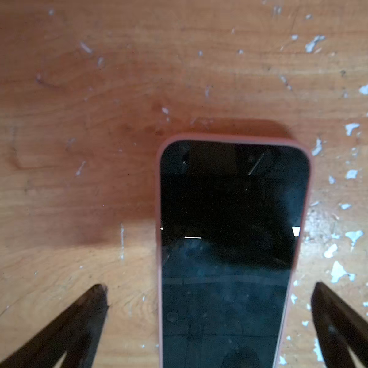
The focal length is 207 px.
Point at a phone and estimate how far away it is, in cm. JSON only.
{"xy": [232, 238], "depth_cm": 10.9}
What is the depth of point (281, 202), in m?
0.103
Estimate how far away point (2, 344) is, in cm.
13.6
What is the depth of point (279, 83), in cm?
9.7
